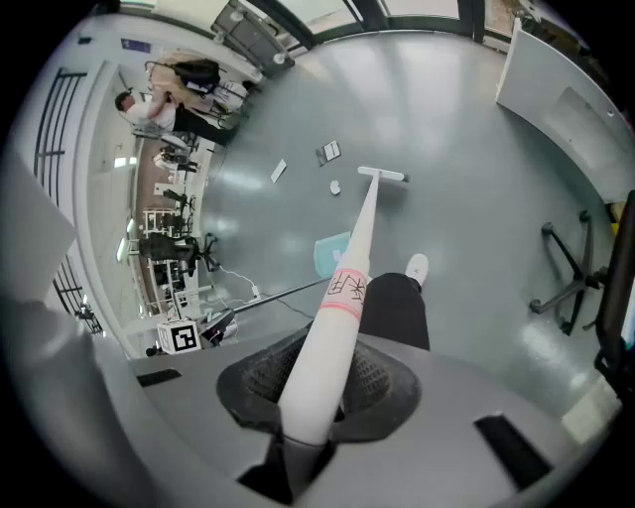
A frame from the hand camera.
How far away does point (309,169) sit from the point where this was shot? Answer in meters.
1.051 meters, roughly.
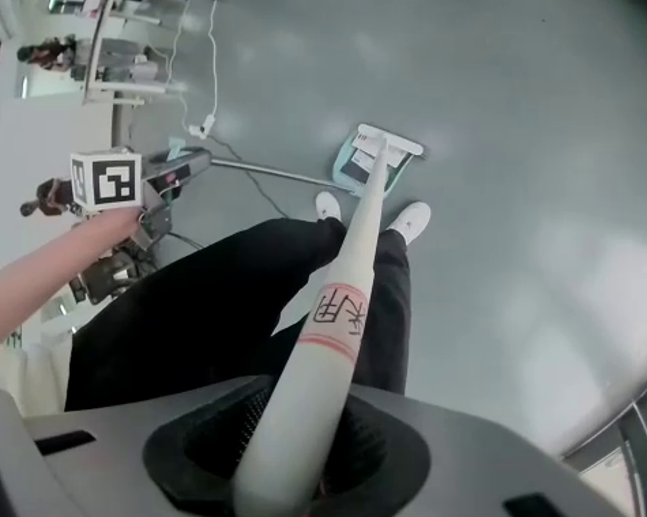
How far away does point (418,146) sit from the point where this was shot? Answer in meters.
0.679 meters, roughly.
